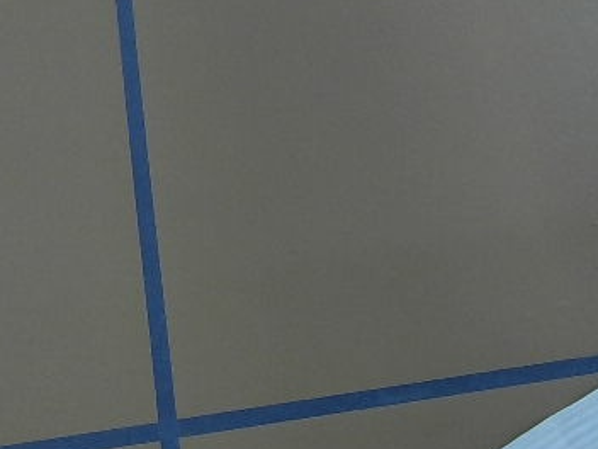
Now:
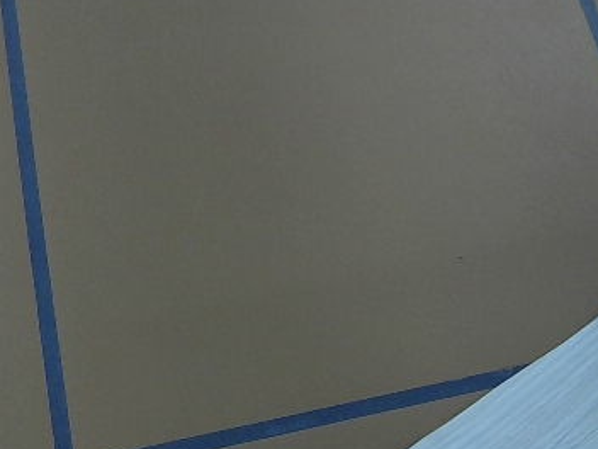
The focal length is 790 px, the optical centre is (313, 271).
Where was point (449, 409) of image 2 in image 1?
[575, 388]
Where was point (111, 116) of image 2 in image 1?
[223, 55]
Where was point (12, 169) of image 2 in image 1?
[119, 106]
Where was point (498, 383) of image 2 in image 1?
out of view
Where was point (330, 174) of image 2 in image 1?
[455, 128]
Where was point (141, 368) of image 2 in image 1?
[249, 324]
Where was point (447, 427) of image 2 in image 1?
[575, 408]
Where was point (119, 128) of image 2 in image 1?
[232, 68]
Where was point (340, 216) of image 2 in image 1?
[465, 174]
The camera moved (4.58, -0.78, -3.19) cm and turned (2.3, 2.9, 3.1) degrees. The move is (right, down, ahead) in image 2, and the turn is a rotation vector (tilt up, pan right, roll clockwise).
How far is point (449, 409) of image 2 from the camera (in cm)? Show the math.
Match in image 1: (575, 388)
Lens distortion: small
Without the rotation = (575, 388) rotated by (-2.3, -2.9, -3.1) degrees = (540, 405)
Parallax in x = 540 - 449 = 91 px
Pixels from centre = 540 - 313 = 227 px
Depth = (focal length * move right - pixels from centre * move ahead) / parallax = (790 * 4.58 - 227 * (-3.19)) / 91 = (3618.2 - (-724.13)) / 91 = 4342.33 / 91 = 47.7 cm
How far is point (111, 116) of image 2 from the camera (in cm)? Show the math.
Match in image 1: (223, 55)
Lens distortion: small
Without the rotation = (223, 55) rotated by (-2.3, -2.9, -3.1) degrees = (173, 93)
Parallax in x = 173 - 111 = 62 px
Pixels from centre = 173 - 313 = -140 px
Depth = (focal length * move right - pixels from centre * move ahead) / parallax = (790 * 4.58 - (-140) * (-3.19)) / 62 = (3618.2 - 446.6) / 62 = 3171.6 / 62 = 51.2 cm
